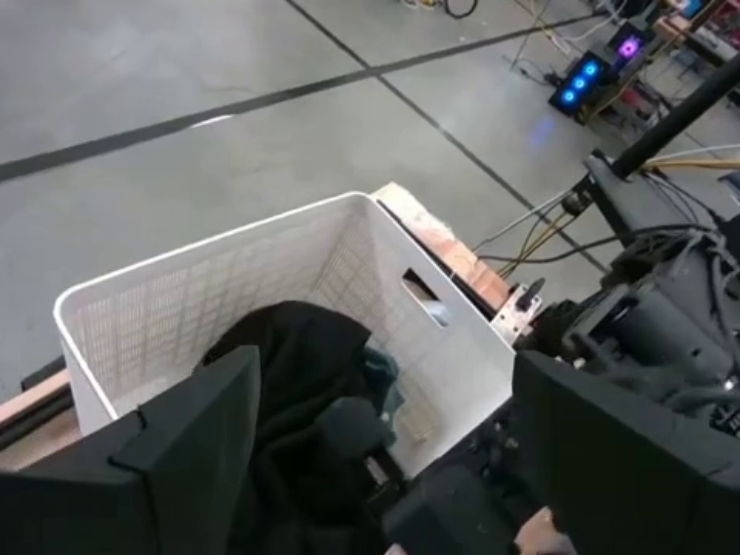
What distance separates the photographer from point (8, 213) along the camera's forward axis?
1.541 m

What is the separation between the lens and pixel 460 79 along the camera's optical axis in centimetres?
352.2

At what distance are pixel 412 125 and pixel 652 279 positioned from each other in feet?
8.983

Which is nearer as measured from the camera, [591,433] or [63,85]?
[591,433]

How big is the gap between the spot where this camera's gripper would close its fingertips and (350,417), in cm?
21.8

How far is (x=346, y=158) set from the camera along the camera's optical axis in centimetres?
246.4

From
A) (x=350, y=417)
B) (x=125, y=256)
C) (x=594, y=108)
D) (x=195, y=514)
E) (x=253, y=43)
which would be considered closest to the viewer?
(x=195, y=514)

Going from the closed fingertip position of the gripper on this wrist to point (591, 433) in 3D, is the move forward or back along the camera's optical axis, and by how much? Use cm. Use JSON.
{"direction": "back", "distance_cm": 3.0}

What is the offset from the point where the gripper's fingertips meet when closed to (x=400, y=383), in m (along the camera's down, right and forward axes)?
(0.107, 0.031, 0.494)

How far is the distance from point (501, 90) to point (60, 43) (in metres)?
2.834

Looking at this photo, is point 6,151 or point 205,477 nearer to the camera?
point 205,477

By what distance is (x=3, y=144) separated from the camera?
1682 millimetres

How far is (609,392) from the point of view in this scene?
85mm

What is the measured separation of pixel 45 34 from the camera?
6.841 feet

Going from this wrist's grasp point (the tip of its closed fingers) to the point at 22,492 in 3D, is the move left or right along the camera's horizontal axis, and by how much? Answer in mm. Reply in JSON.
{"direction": "left", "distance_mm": 31}

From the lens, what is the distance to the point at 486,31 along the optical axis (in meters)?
4.229

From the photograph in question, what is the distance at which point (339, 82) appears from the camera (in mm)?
2843

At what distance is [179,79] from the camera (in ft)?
7.485

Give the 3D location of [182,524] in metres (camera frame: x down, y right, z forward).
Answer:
(0.034, -0.026, 0.067)

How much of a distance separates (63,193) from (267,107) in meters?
1.094

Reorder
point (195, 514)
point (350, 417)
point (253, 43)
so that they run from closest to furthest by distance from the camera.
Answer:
point (195, 514) → point (350, 417) → point (253, 43)

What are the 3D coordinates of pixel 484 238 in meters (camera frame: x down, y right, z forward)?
(-0.198, 0.574, 2.555)

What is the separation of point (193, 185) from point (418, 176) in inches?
46.37

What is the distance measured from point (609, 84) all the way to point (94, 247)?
3.808 metres

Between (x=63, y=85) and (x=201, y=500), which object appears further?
(x=63, y=85)

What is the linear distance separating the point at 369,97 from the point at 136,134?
4.534 ft

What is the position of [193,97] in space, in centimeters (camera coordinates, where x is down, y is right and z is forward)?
(-82.5, -81.3, 225.0)
